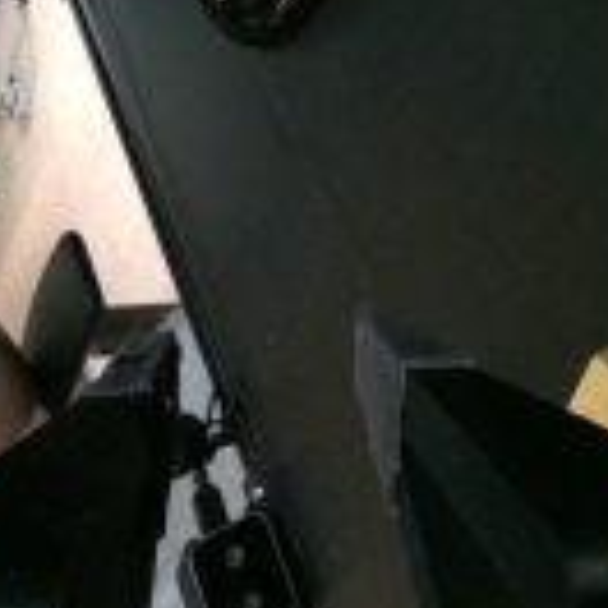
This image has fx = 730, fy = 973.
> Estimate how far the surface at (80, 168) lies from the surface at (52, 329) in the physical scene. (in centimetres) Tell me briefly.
Straight line: 127.7cm.
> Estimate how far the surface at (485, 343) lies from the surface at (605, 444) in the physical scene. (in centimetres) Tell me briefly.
Straight line: 16.3cm.
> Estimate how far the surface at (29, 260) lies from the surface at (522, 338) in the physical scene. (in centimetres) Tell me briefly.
Straight line: 223.4cm.
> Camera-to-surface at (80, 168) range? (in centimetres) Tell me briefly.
Somewhere near 189.7cm.
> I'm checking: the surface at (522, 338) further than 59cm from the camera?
no
